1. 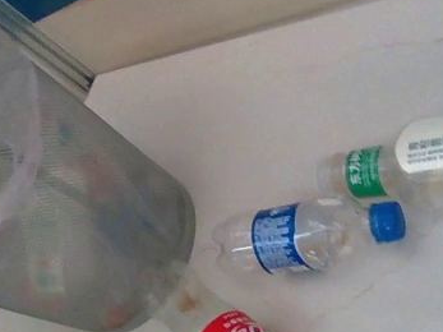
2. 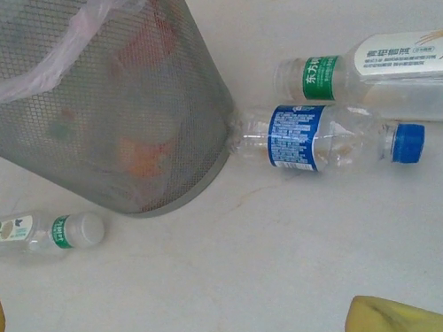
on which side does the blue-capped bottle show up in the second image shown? Right
